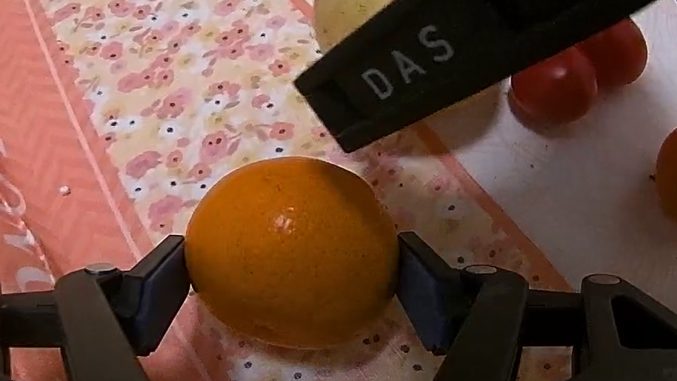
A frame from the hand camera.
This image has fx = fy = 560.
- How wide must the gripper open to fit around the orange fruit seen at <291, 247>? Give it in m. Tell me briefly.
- To fit around the orange fruit seen at <291, 247>, the fingers should spread 0.052 meters.
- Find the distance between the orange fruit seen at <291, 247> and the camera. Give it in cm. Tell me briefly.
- The orange fruit seen at <291, 247> has a depth from the camera of 12.4 centimeters.
